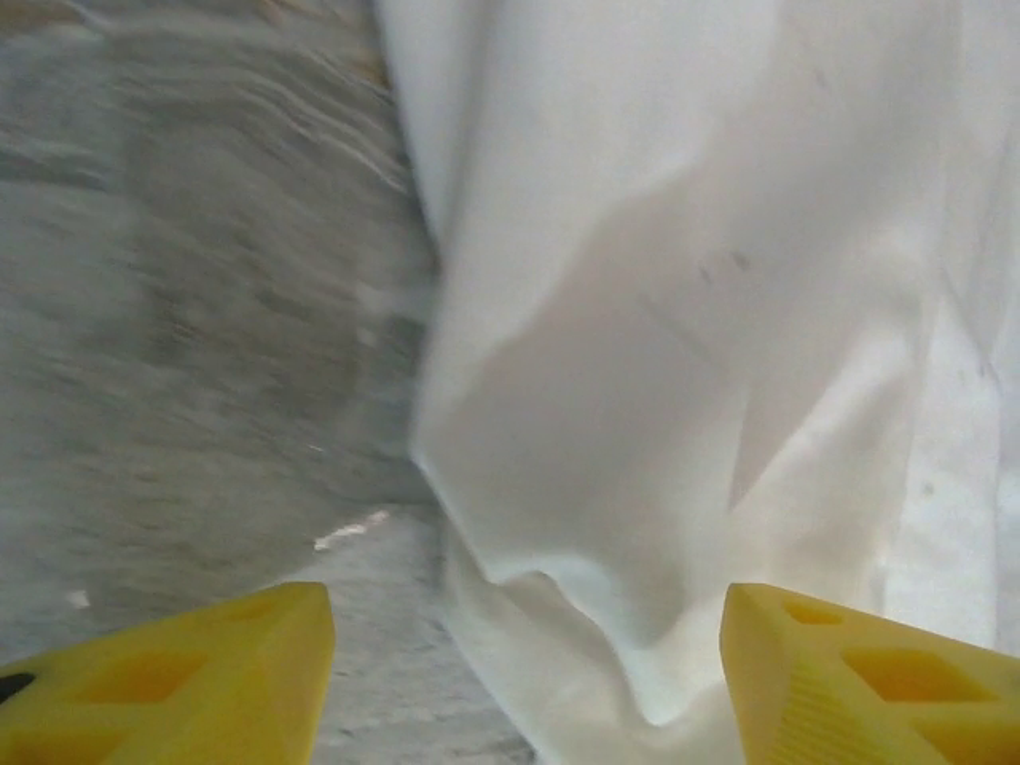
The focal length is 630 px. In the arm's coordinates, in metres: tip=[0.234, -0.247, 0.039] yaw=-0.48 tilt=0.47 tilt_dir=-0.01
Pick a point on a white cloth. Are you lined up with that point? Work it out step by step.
White cloth: pixel (724, 222)
Going straight down, the gripper lands at: (482, 560)
Error right in the image ≈ 0.048 m
Error up in the image ≈ 0.058 m
Image right, in the arm's axes = (cos(yaw), sin(yaw)) = (cos(-0.48), sin(-0.48)) = (0.887, -0.462)
Image up, in the arm's axes = (-sin(yaw), cos(yaw)) = (0.462, 0.887)
Move = error right * image right + error up * image up = 0.048 * (0.887, -0.462) + 0.058 * (0.462, 0.887) = (0.069, 0.029) m
Target = tip + move = (0.234, -0.247) + (0.069, 0.029) = (0.303, -0.218) m
Length of the move = sqrt(0.069^2 + 0.029^2) = 0.075 m
Lined up (within 0.02 m)? 0.075 >= 0.02, so no
